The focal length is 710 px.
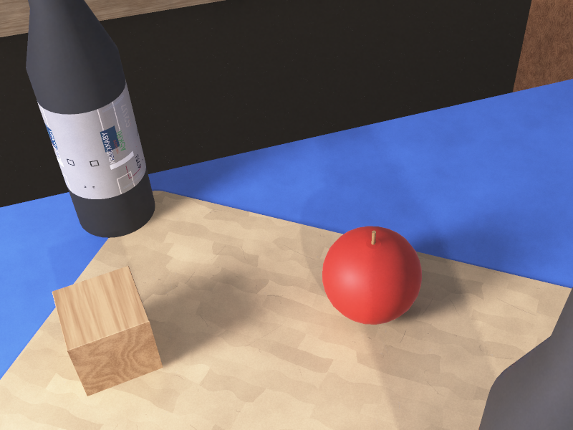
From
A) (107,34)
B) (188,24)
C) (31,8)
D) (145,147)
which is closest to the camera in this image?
(31,8)

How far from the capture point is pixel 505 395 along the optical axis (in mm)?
261

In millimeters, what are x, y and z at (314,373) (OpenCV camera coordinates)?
(17, 99, 448)

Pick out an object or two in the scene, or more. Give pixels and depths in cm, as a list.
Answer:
- cube (107,330): 41.8 cm

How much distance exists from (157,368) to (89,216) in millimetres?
138

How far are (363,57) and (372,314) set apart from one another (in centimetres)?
199.8

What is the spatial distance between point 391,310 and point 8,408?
243 millimetres

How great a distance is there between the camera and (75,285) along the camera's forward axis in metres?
0.44

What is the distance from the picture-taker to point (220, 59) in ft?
7.79

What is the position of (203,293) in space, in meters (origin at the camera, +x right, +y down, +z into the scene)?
(-0.058, 0.055, 0.499)

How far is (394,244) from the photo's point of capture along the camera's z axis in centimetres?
44.5

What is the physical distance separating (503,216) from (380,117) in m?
1.60

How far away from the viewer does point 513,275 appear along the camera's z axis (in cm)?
49.7

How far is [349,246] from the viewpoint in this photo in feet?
1.47

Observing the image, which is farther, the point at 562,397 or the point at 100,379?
the point at 100,379

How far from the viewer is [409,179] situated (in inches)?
22.74

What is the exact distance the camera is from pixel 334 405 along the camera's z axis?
16.97 inches

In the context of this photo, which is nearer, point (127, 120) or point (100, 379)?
point (100, 379)
